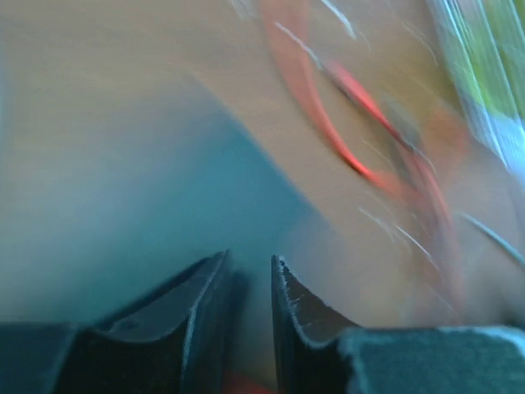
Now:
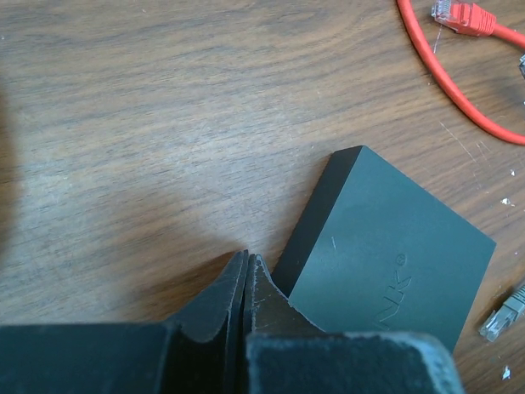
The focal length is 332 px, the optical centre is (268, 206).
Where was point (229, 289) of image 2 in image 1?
on the gripper
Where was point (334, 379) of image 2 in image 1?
on the gripper
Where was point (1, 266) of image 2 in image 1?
out of view
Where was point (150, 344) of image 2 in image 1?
on the gripper
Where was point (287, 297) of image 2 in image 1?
on the gripper
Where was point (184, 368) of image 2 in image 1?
on the gripper
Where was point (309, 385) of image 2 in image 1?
on the gripper
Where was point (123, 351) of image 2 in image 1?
on the gripper
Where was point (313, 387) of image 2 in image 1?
on the gripper
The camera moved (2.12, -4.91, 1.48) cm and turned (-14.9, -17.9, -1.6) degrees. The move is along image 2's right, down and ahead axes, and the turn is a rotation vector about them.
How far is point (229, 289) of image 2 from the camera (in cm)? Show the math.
Same point in image 1: it moves with the camera, so can't triangulate
Depth ≈ 10.0 cm
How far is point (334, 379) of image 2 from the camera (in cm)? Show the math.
Same point in image 1: it moves with the camera, so can't triangulate
Depth ≈ 3.0 cm
